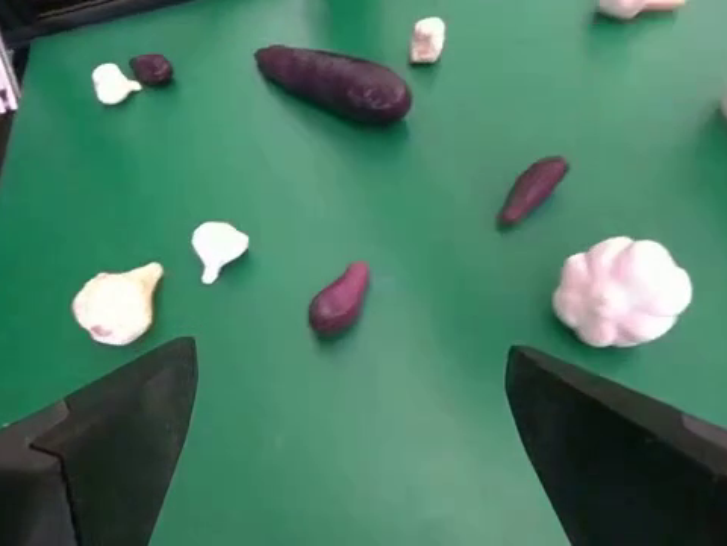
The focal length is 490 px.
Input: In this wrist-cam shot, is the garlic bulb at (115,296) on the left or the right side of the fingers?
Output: left
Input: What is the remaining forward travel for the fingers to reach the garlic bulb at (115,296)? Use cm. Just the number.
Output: 17.1
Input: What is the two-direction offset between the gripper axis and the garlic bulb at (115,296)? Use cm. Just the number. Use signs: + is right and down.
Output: -12.7, 5.8
